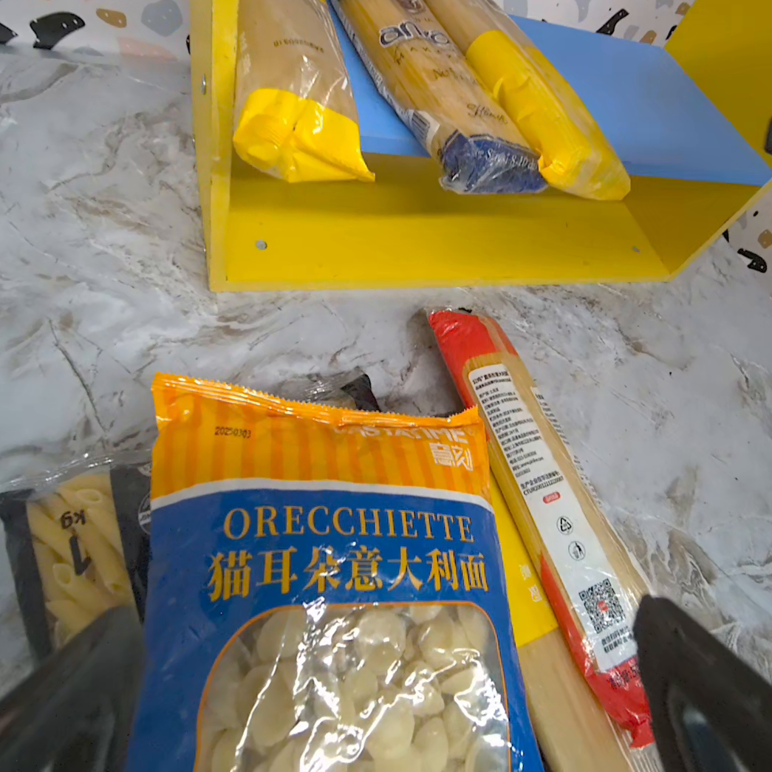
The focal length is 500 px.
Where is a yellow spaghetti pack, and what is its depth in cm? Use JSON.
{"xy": [580, 164], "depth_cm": 31.6}
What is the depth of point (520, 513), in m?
0.33
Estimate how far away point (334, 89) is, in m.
0.26
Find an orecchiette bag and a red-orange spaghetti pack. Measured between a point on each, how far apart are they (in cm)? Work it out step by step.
Orecchiette bag: pixel (329, 632), depth ~ 19.7 cm
Red-orange spaghetti pack: pixel (595, 585), depth ~ 30.5 cm
Difference across the image ~ 15.3 cm
Depth difference = 30.5 - 19.7 = 10.8 cm
Straight-line distance = sqrt(difference across the image**2 + depth difference**2) = sqrt(15.3**2 + 10.8**2) = 18.7 cm
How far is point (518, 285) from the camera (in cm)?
50.1
